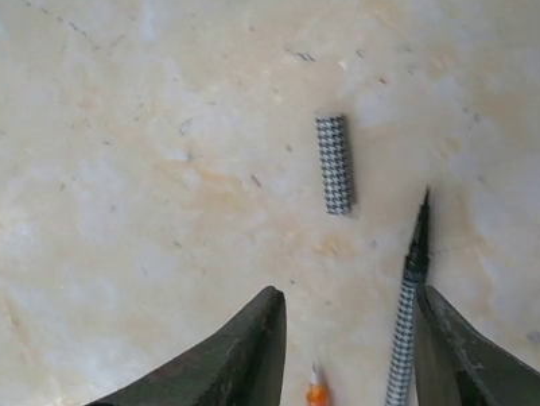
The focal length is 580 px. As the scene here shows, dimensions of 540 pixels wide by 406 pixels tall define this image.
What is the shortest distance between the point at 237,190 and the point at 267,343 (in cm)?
12.3

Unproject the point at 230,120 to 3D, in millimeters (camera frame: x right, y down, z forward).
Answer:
(-13, -30, 222)

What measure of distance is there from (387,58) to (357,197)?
51mm

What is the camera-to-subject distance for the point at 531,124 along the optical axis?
194 mm

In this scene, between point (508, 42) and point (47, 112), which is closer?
point (508, 42)

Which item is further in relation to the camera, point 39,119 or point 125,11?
point 39,119

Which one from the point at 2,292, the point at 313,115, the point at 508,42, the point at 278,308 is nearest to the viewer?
the point at 278,308

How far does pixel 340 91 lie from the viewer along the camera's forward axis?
0.686ft

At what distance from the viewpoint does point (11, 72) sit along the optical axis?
0.241 m

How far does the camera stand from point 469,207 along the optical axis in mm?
207

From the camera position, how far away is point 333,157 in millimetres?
212

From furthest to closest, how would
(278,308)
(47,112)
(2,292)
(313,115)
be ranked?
1. (2,292)
2. (47,112)
3. (313,115)
4. (278,308)

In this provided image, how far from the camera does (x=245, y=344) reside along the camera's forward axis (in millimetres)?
103

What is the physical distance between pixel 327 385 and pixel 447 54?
0.140 meters

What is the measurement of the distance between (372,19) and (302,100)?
3.8 centimetres

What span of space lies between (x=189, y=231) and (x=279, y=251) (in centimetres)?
3.7

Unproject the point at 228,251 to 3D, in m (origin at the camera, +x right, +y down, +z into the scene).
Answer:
(-0.015, 0.019, 0.236)

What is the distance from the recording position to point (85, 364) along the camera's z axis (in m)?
0.267

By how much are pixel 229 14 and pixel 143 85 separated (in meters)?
0.043

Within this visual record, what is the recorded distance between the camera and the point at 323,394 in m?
0.236

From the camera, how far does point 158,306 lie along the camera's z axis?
25.1cm

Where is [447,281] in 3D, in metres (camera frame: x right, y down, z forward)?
(0.068, 0.030, 0.216)

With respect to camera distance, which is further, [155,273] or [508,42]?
[155,273]
